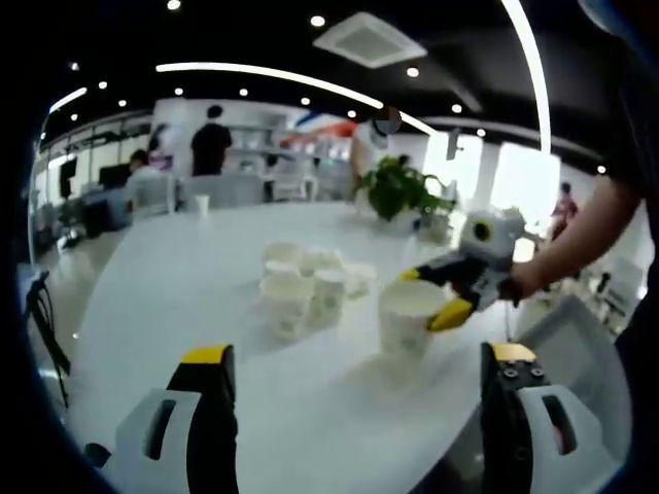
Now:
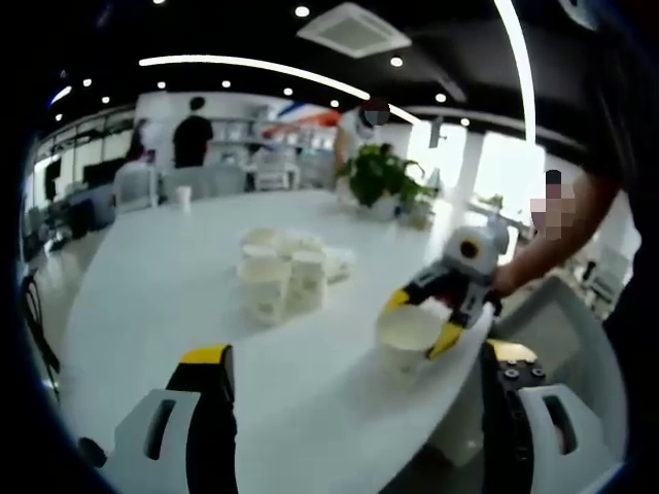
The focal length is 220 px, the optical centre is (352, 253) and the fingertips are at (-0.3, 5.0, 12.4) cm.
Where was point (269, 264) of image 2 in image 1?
[291, 281]
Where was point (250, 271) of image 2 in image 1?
[273, 288]
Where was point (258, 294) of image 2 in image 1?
[281, 312]
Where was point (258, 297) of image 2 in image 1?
[280, 315]
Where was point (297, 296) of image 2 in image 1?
[317, 314]
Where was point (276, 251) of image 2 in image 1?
[298, 267]
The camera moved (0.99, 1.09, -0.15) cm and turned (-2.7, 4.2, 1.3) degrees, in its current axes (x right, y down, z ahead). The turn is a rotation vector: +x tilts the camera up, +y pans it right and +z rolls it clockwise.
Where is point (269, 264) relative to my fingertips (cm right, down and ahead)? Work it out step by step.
Match in image 1: (291, 281)
Lens distortion: small
Corrected for the turn = (291, 281) rotated by (2.7, -4.2, -1.3) degrees = (274, 273)
Shift in y = 273 - 264 = 9 px, too small to triangulate
Depth by eye: about 29.8 cm
Right of the camera: about -11.8 cm
Down from the camera: about 1.6 cm
From the fingertips = (right, down, depth) - fingertips = (-11.8, 1.6, 29.8) - (-0.3, 5.0, 12.4) = (-11.5, -3.4, 17.4) cm
If I closed now, would that point be between the fingertips? no
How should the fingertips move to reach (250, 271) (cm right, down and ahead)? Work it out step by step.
Match in image 1: (273, 288)
Lens distortion: small
Corrected for the turn = (273, 288) rotated by (2.7, -4.2, -1.3) degrees = (256, 280)
Shift in y = 280 - 271 = 9 px, too small to triangulate
Depth by eye: about 27.1 cm
Right of the camera: about -13.5 cm
Down from the camera: about 2.4 cm
From the fingertips = (right, down, depth) - fingertips = (-13.5, 2.4, 27.1) - (-0.3, 5.0, 12.4) = (-13.2, -2.6, 14.7) cm
If I closed now, would that point be between the fingertips? no
